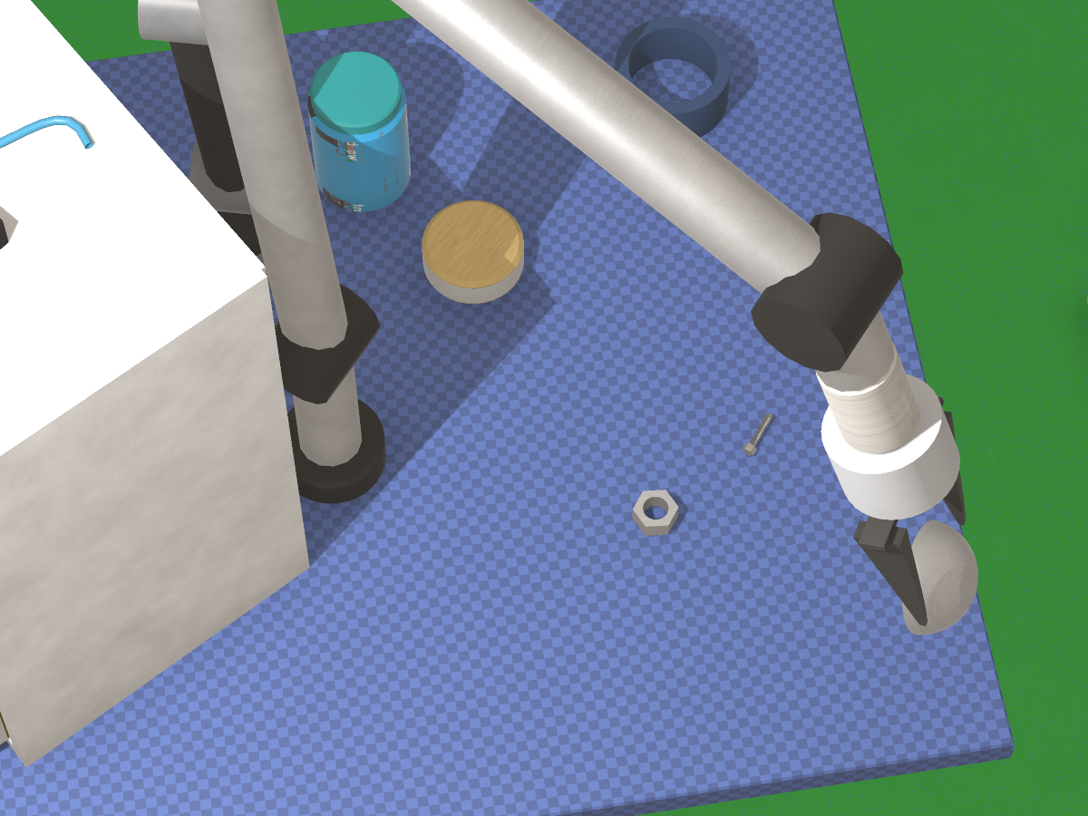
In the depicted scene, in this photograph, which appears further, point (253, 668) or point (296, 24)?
point (296, 24)

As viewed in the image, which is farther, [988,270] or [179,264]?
[988,270]

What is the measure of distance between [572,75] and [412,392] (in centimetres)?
80.1

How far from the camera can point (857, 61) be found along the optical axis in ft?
12.631

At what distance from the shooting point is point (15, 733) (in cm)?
262.3

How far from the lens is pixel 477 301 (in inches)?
112.91

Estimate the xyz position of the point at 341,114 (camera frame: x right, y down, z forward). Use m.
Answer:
(-0.165, -0.239, 2.804)

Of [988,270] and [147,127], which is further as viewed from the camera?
[988,270]

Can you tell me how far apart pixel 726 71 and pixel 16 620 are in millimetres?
823

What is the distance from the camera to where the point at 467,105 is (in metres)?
2.968

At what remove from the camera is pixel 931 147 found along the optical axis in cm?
379.7

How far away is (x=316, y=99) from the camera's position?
9.221ft

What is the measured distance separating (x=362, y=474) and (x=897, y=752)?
480 mm

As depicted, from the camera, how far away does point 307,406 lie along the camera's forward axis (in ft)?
8.798

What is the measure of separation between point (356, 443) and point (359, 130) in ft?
0.850

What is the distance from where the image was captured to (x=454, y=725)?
269.9cm

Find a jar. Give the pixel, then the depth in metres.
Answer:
(359, 131), 2.806 metres

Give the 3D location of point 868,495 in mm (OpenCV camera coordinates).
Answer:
(209, 56, 2219)
